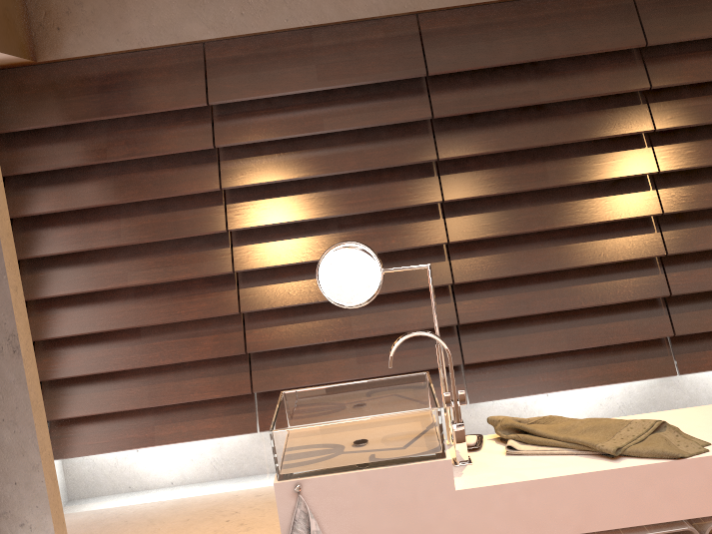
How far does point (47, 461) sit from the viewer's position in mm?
2854

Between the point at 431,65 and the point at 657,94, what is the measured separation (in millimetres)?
1047

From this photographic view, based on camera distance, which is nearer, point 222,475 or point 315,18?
point 315,18

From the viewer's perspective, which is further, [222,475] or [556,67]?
[222,475]

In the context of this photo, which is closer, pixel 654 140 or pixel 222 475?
pixel 654 140

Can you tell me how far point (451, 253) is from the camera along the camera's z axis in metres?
4.08

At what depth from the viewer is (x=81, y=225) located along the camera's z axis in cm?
405

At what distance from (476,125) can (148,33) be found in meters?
1.53

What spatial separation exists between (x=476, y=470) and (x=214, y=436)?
84.7 inches

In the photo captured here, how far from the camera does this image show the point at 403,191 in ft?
13.1

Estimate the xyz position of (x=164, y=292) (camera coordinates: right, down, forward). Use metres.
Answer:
(-0.88, 0.12, 4.10)

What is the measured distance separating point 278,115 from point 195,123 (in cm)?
38

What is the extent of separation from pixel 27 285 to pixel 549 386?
8.00 ft

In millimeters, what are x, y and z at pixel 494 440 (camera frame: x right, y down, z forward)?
(377, 471, 2410)

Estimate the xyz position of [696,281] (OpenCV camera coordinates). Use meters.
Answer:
(1.57, 0.07, 4.05)

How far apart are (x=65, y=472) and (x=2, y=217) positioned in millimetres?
1982

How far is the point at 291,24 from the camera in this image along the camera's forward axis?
12.9 ft

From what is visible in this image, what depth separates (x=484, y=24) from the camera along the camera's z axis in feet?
13.0

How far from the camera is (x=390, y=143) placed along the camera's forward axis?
3993mm

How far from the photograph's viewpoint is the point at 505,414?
430 cm

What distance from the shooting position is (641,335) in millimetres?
4069
